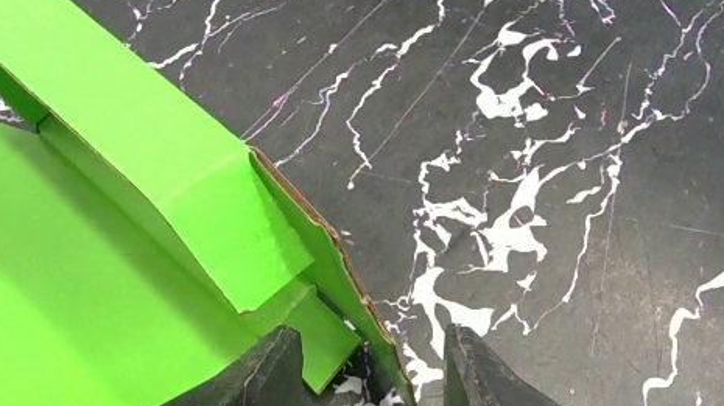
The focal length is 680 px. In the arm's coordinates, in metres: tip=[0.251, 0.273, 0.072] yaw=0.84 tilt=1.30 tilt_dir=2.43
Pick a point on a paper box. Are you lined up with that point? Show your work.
Paper box: pixel (83, 260)
Going straight down, the gripper lands at: (388, 399)
Offset right in the image ≈ -0.102 m
Offset up in the image ≈ 0.048 m
Image right, in the arm's axes = (cos(yaw), sin(yaw)) = (cos(0.84), sin(0.84)) = (0.667, 0.745)
Image up, in the arm's axes = (-sin(yaw), cos(yaw)) = (-0.745, 0.667)
Move = offset right × image right + offset up × image up = -0.102 × (0.667, 0.745) + 0.048 × (-0.745, 0.667) = (-0.104, -0.044) m
New position = tip + move = (0.251, 0.273) + (-0.104, -0.044) = (0.147, 0.229) m
Length of the move = √((-0.104)² + (-0.044)²) = 0.113 m
Lined up (within 0.02 m)? 0.113 ≥ 0.02, so no
